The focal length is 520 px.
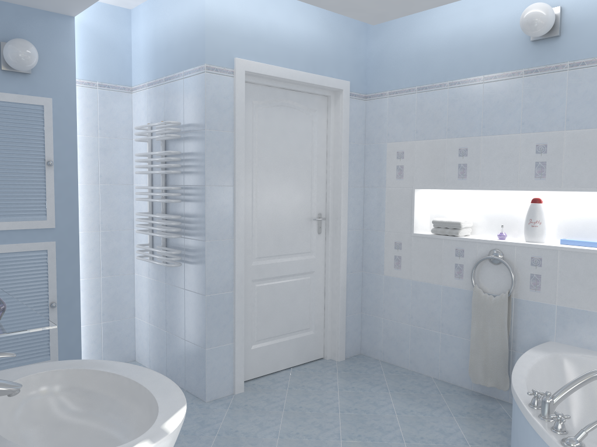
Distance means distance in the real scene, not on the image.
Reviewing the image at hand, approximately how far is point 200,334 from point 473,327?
1.73 m

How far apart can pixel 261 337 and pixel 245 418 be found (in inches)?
27.6

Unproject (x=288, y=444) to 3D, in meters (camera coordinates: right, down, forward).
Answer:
(-0.05, 1.15, 2.68)

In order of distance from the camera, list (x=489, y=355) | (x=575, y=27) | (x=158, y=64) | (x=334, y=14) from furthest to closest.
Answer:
(x=334, y=14) → (x=158, y=64) → (x=489, y=355) → (x=575, y=27)

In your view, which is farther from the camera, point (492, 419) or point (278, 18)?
point (278, 18)

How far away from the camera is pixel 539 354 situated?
279 centimetres

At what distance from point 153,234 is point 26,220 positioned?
754mm

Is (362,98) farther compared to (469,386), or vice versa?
(362,98)

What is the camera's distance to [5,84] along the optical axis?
306 cm

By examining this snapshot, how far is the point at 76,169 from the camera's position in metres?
3.36

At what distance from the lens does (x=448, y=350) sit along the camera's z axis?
354 cm

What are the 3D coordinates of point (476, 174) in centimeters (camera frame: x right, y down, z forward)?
(115, -31, 333)

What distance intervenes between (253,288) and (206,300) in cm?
46

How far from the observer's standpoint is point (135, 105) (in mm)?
3745

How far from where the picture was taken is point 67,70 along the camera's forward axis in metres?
3.28

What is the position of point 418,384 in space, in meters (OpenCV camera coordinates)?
(0.82, 1.10, 3.51)

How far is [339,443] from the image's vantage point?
2693mm

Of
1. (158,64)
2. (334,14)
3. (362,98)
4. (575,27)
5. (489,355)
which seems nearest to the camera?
(575,27)

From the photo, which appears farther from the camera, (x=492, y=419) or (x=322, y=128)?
(x=322, y=128)

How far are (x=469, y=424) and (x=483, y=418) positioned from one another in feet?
0.43

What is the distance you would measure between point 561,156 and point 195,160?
2135mm

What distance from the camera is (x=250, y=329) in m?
3.52

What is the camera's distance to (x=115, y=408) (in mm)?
1346
